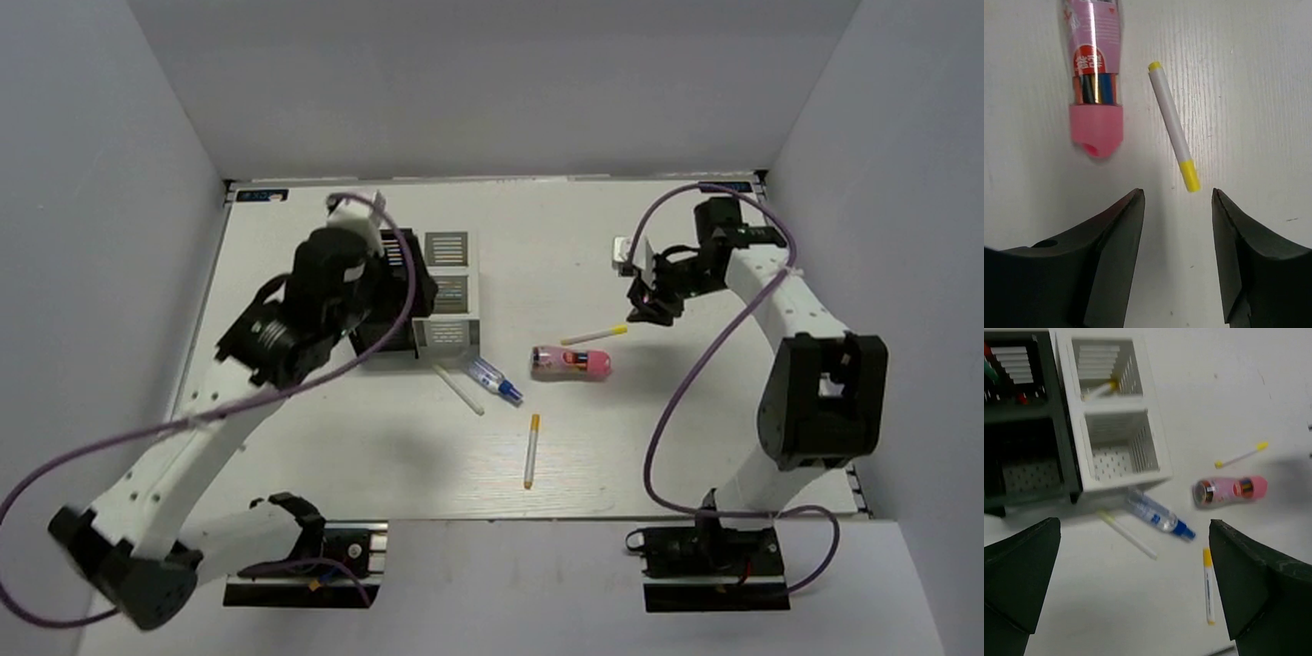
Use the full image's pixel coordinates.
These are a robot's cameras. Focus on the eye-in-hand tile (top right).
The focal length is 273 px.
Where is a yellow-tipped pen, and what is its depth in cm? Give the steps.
Pixel: (1172, 127)
Edges: (1153, 62), (1195, 192)
Size in the image = √((1195 - 1153)² + (192 - 62)²) = 137 px
Physical size ≈ 12.3 cm
Depth = focal length · physical size / size in the image = 273 · 12.3 / 137 = 24.5 cm
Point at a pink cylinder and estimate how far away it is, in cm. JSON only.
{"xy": [1094, 72], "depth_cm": 20.0}
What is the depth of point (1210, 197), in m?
0.266
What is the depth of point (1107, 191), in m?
0.250
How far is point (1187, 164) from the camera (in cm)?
25.2
